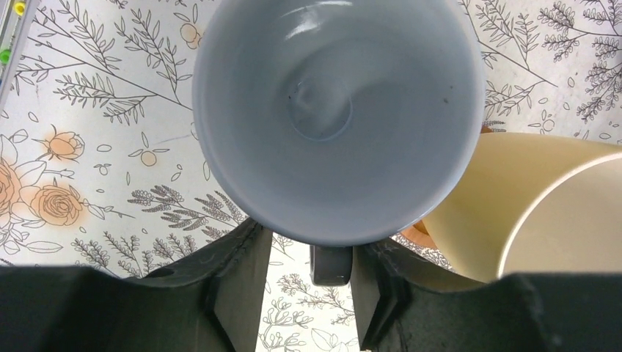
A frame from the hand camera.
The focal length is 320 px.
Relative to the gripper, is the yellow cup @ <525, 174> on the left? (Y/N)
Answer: N
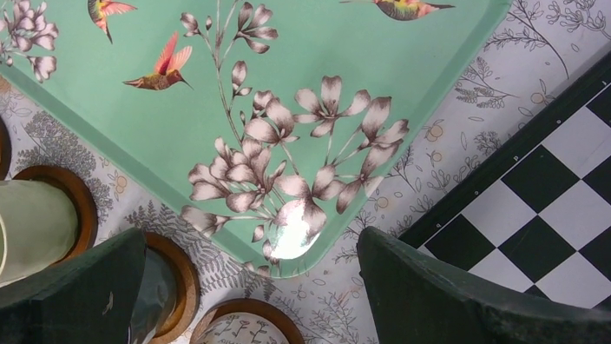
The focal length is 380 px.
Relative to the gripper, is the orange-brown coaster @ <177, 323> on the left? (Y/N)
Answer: Y
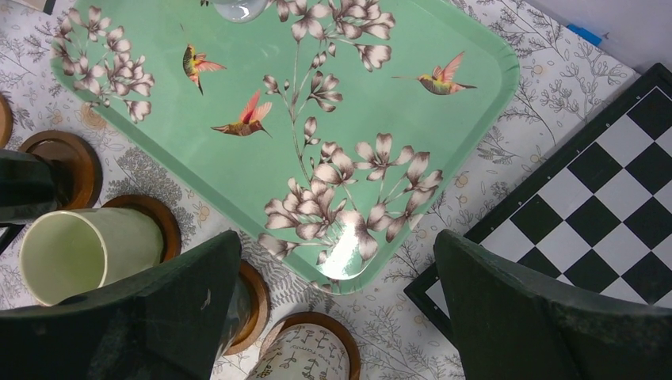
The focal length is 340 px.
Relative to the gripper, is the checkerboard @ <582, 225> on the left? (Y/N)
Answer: N
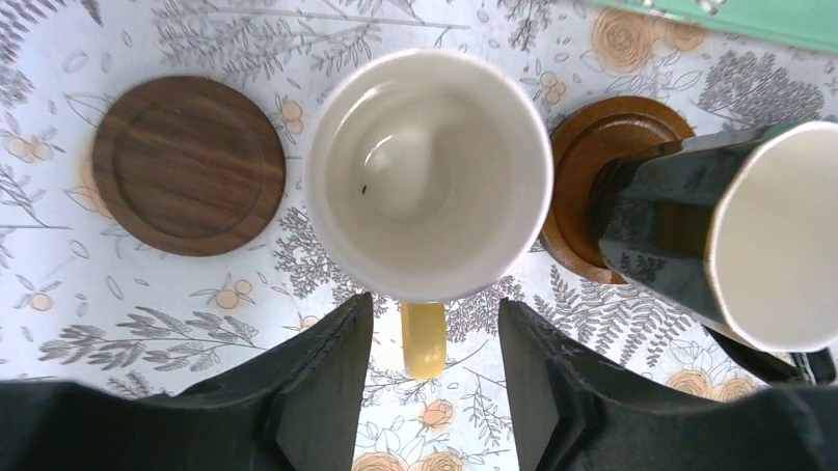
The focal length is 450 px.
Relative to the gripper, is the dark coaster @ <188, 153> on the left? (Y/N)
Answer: Y
